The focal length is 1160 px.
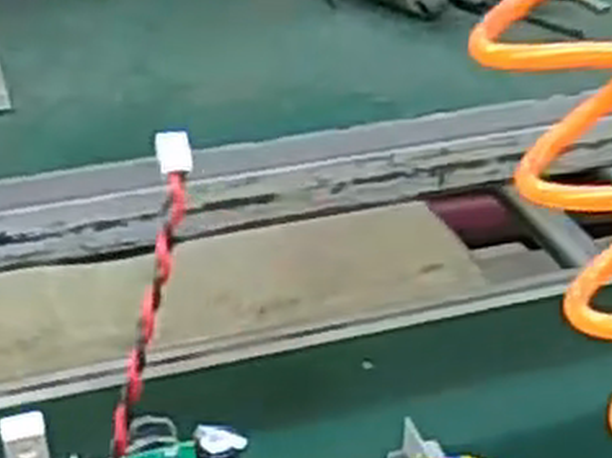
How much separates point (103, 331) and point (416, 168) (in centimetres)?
53.2

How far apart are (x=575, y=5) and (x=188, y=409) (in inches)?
21.30

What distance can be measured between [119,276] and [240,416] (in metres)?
0.185

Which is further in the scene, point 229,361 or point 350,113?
point 229,361

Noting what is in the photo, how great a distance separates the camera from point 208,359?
1136 mm

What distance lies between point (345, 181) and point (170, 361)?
46.8 cm

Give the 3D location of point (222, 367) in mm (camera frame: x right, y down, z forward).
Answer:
(-81, 135, 1132)

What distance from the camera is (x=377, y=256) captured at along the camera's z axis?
1.283 meters

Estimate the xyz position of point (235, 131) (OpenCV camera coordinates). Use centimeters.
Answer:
(-4.2, -5.8, 69.3)

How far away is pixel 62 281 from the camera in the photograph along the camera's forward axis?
1.156 meters

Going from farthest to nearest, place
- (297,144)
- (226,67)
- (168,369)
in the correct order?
(168,369) → (226,67) → (297,144)

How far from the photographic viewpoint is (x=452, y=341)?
1.117 m

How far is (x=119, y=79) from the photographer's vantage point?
75.5 cm

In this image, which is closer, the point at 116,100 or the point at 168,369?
the point at 116,100

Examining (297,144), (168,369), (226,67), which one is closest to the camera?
(297,144)

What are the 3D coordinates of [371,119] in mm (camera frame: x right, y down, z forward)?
(40, -67, 717)

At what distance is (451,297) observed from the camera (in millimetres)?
1209

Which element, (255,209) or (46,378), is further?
(46,378)

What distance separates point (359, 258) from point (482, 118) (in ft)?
1.872

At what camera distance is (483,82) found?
28.95 inches

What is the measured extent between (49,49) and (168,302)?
1.405 ft

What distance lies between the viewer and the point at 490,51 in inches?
16.64

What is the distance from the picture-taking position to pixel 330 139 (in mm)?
701
